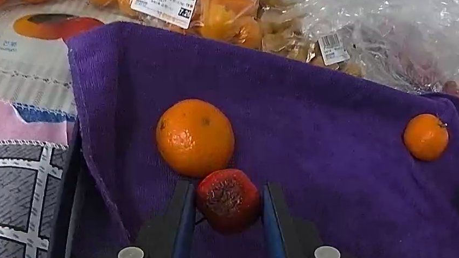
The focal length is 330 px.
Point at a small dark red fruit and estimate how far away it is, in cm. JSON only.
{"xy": [228, 201], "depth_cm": 10.9}
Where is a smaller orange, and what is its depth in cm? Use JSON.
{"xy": [426, 136], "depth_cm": 25.1}
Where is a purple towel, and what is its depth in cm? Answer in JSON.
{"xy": [320, 121], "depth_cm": 25.3}
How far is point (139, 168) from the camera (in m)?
0.168
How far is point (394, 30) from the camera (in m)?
0.284
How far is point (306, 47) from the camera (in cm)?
28.6
